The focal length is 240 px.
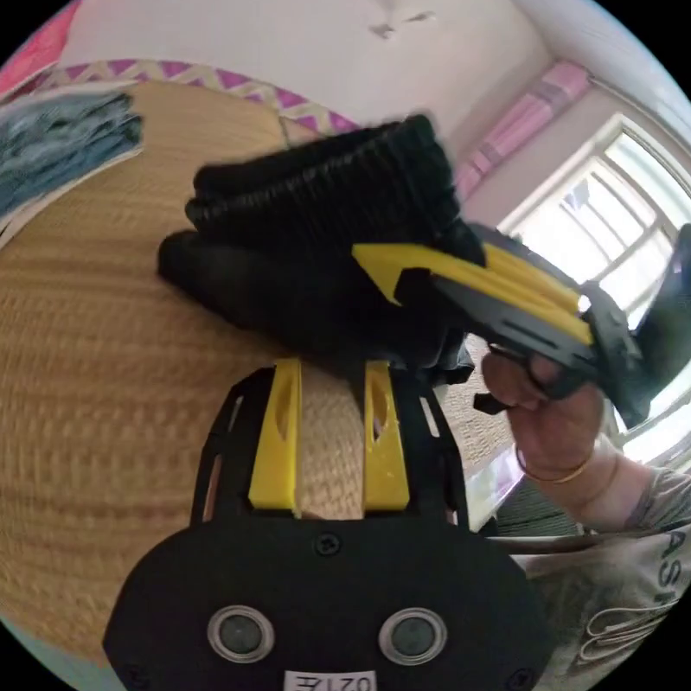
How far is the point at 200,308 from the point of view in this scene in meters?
0.27

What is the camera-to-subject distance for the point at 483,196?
2097mm

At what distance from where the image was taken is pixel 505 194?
1908 millimetres

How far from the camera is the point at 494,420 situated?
2.007 feet

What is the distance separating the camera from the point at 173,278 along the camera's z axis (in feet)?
0.81

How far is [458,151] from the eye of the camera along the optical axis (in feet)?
6.96

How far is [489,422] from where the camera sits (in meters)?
0.59

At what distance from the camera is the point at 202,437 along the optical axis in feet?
0.67

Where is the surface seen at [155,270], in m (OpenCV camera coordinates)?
(-0.245, -0.101, 0.252)

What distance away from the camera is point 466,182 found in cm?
212.6
